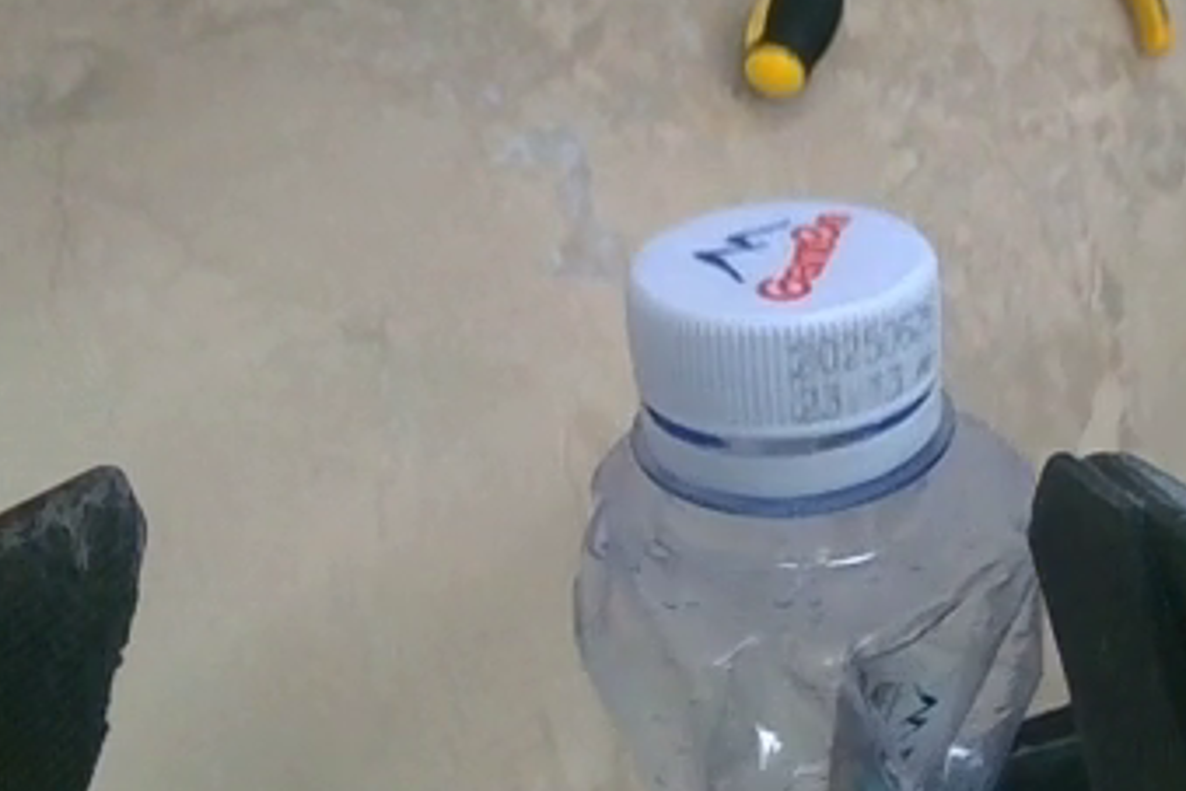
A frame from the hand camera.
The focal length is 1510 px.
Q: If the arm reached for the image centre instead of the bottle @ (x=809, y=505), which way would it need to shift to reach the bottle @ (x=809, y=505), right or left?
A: Right
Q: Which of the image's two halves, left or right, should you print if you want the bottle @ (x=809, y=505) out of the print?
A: Left
